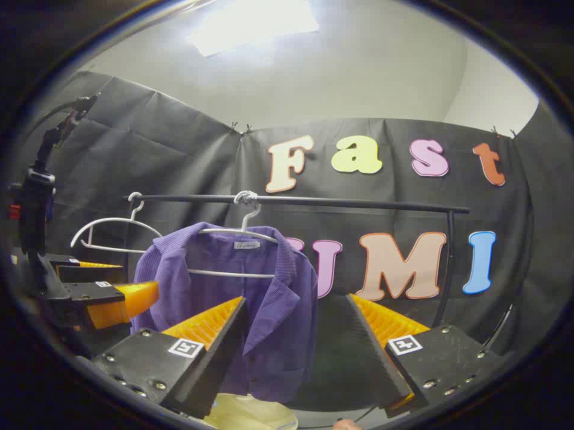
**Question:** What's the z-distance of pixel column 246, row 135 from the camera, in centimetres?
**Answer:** ~121.1 centimetres

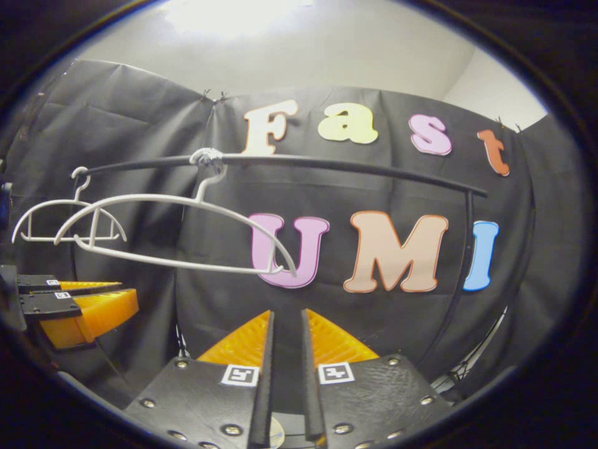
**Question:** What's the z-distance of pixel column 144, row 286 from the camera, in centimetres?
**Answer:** ~60.0 centimetres

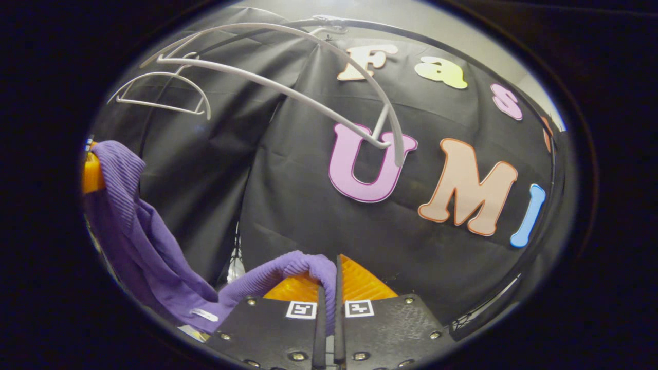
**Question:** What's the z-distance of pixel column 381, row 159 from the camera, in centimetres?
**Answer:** ~51.1 centimetres

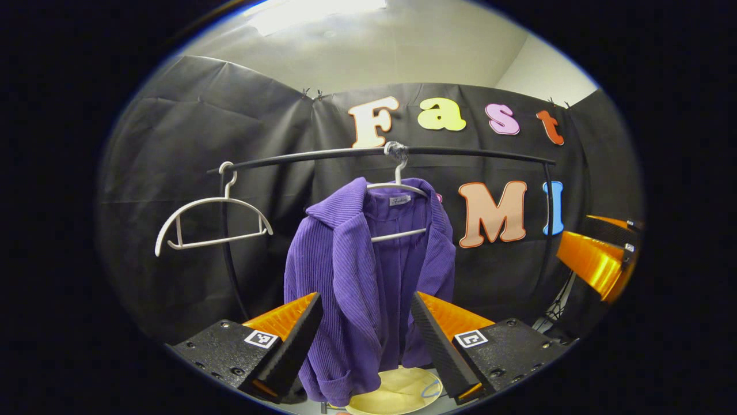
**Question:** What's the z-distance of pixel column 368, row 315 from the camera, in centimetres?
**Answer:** ~17.5 centimetres

